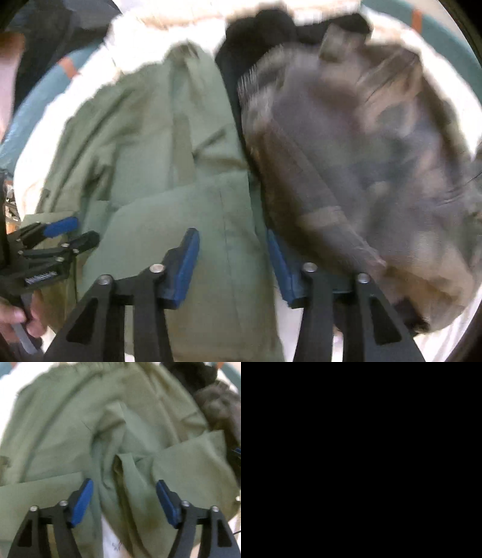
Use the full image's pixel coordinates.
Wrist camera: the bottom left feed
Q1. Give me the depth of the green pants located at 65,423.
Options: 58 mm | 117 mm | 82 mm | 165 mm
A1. 165 mm

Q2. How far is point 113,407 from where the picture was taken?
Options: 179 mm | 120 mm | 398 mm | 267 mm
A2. 179 mm

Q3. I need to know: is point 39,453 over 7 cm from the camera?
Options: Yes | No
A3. Yes

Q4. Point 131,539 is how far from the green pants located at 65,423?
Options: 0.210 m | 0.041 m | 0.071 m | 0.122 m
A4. 0.210 m

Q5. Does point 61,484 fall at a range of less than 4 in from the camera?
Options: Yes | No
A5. No

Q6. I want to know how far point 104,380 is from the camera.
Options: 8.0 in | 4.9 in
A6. 8.0 in

